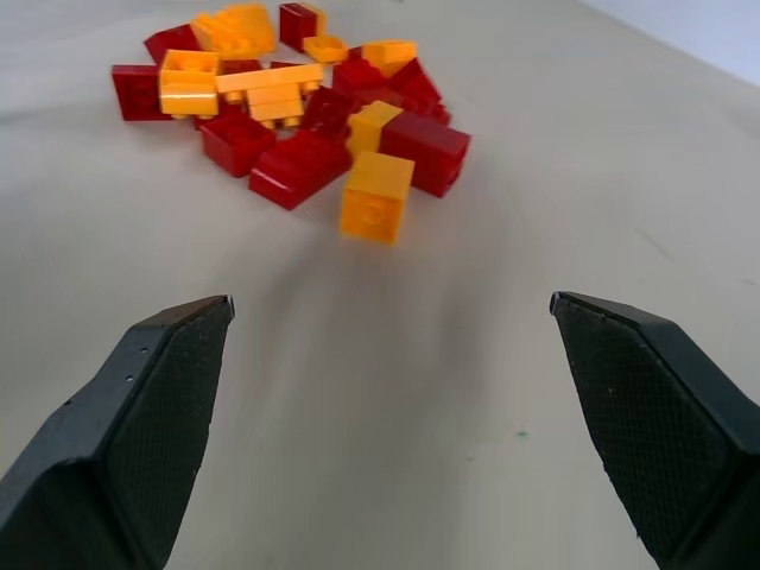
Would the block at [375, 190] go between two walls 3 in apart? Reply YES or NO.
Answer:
YES.
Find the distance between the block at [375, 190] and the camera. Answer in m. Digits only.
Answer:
0.228
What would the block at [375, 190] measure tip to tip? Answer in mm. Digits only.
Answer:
45
